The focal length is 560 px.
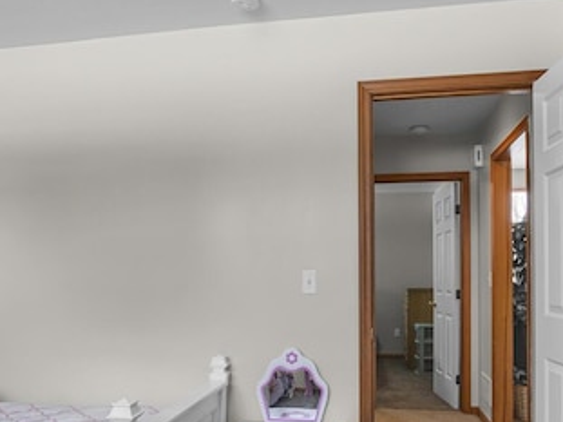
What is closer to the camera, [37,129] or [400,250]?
[37,129]

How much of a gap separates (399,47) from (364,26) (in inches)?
7.3

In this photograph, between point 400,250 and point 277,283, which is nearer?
point 277,283

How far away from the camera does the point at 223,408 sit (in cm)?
248

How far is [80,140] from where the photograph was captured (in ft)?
9.24

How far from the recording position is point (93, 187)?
277 centimetres

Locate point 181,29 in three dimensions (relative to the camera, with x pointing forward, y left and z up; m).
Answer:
(2.77, 0.48, 0.85)

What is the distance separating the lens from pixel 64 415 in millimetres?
2307

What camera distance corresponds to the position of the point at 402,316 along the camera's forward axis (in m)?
7.38

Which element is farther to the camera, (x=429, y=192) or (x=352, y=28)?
(x=429, y=192)

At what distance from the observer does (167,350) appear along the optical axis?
261 cm

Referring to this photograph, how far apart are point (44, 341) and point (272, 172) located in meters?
1.43

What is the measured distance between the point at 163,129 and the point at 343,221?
0.97m

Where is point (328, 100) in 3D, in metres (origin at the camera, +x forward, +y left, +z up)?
(2.63, -0.21, 0.49)

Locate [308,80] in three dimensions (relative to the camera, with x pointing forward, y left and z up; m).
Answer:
(2.65, -0.12, 0.59)

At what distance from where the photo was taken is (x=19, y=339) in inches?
108

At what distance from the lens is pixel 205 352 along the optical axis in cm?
258

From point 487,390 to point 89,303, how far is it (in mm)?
3044

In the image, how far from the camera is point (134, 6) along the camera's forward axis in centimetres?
254

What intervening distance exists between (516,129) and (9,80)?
2866 millimetres

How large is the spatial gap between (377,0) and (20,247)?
81.2 inches
